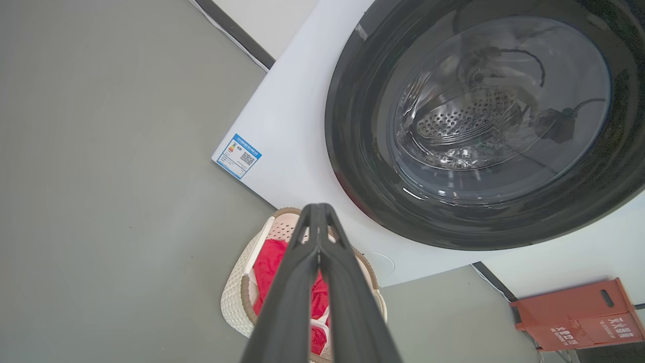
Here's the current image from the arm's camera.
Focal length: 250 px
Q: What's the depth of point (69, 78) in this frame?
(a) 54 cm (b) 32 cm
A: (a) 54 cm
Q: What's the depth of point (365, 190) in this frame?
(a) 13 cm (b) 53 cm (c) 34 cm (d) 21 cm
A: (b) 53 cm
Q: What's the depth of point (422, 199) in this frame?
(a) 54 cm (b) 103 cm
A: (a) 54 cm
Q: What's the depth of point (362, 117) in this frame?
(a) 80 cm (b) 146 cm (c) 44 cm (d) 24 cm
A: (c) 44 cm
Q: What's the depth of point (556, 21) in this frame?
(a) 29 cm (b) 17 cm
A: (a) 29 cm
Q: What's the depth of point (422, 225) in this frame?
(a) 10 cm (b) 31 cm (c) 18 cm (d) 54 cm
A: (d) 54 cm
